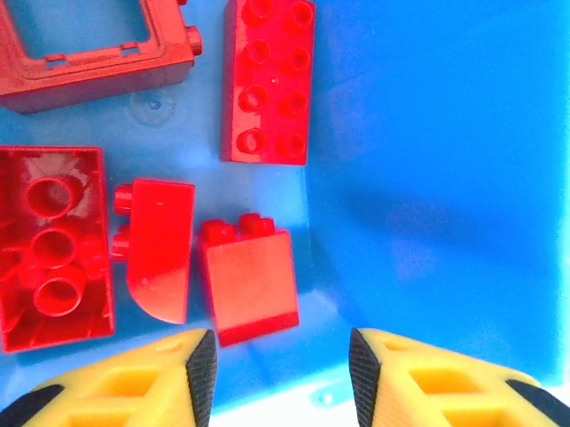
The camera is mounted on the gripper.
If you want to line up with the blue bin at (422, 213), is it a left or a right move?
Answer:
Right.
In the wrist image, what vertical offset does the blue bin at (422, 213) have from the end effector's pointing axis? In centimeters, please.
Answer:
Up: 2.8 centimetres.
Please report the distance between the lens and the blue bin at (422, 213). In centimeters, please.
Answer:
10.1 centimetres.
